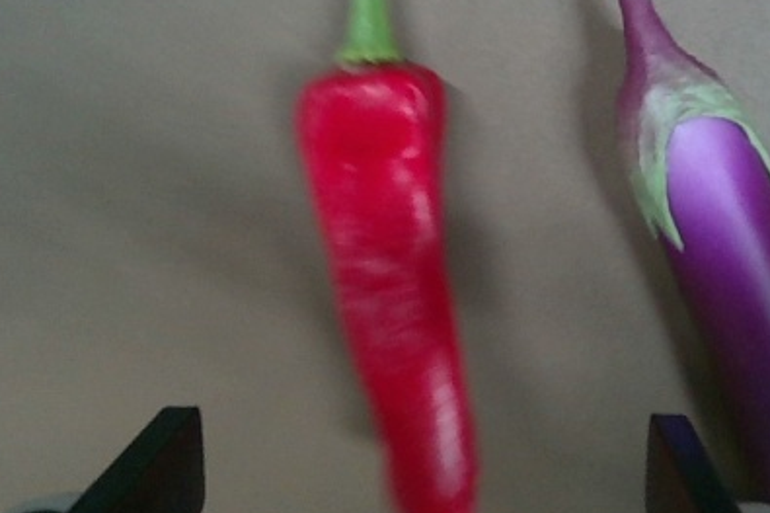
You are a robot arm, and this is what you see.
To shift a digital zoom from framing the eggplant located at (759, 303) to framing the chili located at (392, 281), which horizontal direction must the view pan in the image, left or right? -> left
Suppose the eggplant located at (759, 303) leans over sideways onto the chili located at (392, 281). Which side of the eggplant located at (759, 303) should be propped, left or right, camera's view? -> left
